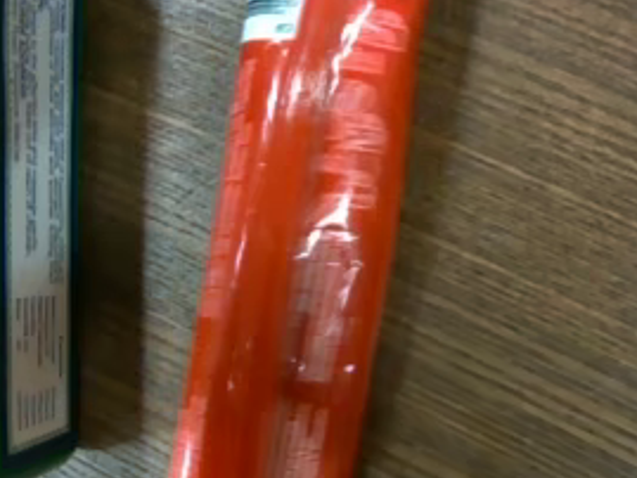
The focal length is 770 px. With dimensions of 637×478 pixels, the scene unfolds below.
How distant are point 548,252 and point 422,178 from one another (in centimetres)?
2.3

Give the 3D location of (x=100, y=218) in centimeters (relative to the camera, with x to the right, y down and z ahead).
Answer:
(-3.8, -0.3, 13.9)

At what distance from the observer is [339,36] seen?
4.58 inches

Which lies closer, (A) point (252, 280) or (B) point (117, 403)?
(A) point (252, 280)

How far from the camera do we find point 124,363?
0.14 meters

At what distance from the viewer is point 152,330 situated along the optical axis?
136 mm

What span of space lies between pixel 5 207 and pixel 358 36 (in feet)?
0.19

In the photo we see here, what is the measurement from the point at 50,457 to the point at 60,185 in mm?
46

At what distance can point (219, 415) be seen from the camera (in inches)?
4.52

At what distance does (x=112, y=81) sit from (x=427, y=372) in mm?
75

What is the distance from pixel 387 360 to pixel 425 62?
0.05 meters

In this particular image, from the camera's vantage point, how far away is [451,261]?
0.12 m

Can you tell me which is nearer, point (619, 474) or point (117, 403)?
point (619, 474)

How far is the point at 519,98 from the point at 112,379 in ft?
0.28

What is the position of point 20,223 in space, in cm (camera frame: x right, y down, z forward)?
(-4.6, -0.2, 12.1)

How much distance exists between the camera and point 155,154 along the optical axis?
0.14m

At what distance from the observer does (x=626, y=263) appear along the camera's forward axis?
0.381ft

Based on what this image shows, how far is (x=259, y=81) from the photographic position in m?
0.12

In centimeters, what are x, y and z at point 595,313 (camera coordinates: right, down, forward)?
(4.3, 1.2, 11.7)

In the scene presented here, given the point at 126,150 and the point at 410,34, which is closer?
the point at 410,34

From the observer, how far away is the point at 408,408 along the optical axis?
0.12 m
